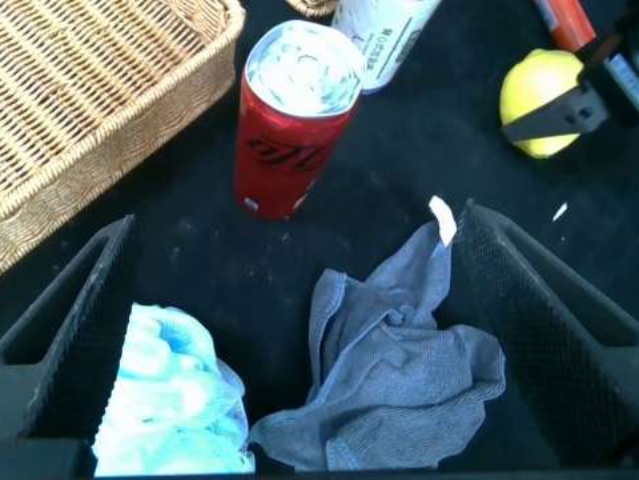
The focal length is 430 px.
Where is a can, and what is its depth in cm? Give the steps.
Position in the image: (304, 71)
Edge pixels: (240, 102), (338, 138)
Apparent size = sqrt((338 - 240)^2 + (138 - 102)^2) = 104 px
Actual size ≈ 5.0 cm
Depth = focal length * actual size / apparent size = 430 * 5.0 / 104 = 20.7 cm
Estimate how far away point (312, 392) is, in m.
0.275
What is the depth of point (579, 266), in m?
0.350
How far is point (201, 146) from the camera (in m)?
0.334
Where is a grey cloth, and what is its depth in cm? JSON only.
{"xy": [408, 378], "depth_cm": 26.0}
